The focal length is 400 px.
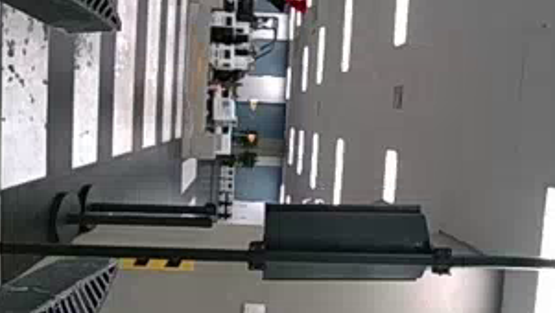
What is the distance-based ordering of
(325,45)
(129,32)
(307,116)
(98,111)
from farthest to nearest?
1. (307,116)
2. (325,45)
3. (129,32)
4. (98,111)

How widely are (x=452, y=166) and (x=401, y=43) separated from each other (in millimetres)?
1644

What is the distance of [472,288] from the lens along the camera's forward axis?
7.738 ft

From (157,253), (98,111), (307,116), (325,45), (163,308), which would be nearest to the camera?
(157,253)

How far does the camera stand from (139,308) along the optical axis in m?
2.222

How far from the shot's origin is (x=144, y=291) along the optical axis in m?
2.214

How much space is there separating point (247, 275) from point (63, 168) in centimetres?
119.0

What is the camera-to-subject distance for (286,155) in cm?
1042.7

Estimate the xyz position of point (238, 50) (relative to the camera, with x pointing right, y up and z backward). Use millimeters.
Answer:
(-813, 2217, -8237)

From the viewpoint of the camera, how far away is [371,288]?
231.0 centimetres

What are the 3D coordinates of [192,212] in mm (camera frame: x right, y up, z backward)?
(-553, -364, -2590)

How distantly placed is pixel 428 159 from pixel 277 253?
233.1 cm

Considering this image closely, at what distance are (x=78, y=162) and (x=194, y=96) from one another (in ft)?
13.417

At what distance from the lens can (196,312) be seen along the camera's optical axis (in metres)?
2.250

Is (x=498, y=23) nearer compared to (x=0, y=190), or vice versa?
(x=0, y=190)

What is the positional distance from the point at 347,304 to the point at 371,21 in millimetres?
3883

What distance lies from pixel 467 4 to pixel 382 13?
6.136 ft

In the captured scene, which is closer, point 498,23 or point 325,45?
point 498,23

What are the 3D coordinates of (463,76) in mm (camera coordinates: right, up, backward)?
(1364, 591, -2946)

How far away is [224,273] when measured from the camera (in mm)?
2245

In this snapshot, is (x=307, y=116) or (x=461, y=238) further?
(x=307, y=116)

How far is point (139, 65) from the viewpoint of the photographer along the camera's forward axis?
3540mm

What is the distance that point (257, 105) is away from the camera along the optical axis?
33.790 ft
